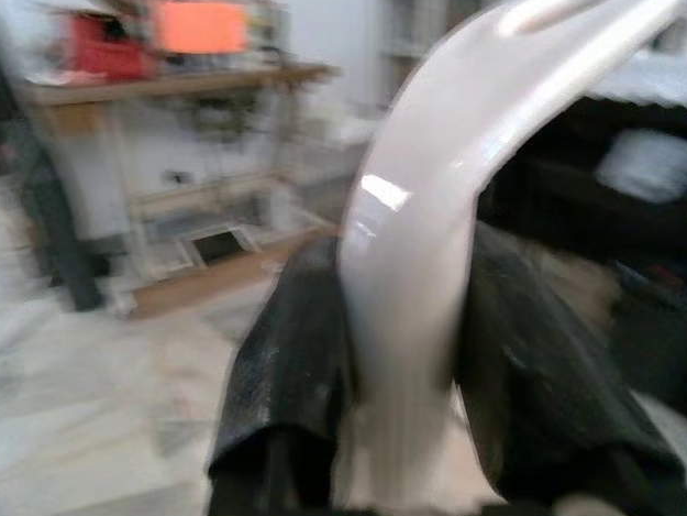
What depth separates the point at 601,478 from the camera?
0.073 m

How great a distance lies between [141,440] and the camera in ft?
3.275

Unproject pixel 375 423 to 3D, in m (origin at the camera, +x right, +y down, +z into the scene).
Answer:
(0.006, 0.030, 0.081)

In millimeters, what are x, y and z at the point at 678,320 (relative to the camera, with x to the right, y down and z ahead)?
(675, 126, 899)

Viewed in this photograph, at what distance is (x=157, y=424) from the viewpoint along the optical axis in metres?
1.033

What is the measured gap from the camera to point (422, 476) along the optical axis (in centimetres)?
9.7

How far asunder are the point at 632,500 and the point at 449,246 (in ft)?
0.165

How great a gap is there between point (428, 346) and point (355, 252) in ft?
0.060

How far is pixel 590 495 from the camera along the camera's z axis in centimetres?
7.4

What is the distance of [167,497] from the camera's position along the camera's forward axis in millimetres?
893

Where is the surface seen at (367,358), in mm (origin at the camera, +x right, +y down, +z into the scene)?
(4, 16, 72)

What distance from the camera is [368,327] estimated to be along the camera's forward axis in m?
0.069

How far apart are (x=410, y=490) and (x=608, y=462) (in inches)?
1.56

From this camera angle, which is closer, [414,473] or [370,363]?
[370,363]

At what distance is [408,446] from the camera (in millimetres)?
85

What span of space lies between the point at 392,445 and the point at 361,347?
0.085 feet

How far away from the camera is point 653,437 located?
79 millimetres
